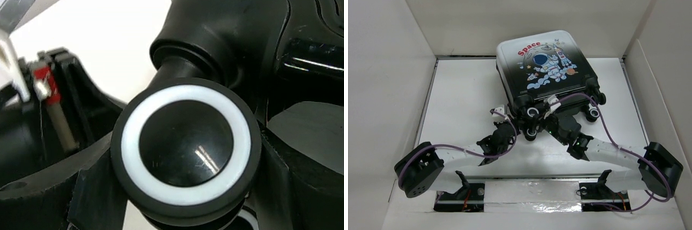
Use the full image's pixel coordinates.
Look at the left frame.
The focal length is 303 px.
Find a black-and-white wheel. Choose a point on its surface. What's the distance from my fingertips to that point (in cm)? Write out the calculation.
Where the fingertips would meet: at (187, 125), depth ≈ 14.9 cm
Black-and-white wheel: at (186, 152), depth ≈ 10.2 cm
Ahead = object depth - fingertip depth = 10.2 - 14.9 = -4.7 cm
Right of the fingertips ≈ 0.1 cm
Down from the fingertips ≈ 0.3 cm
Distance = sqrt(ahead^2 + right^2 + down^2) = sqrt((-4.7)^2 + 0.1^2 + 0.3^2) = 4.7 cm
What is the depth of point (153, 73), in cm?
43.3
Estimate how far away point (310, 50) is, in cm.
11.8
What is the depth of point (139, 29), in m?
0.499
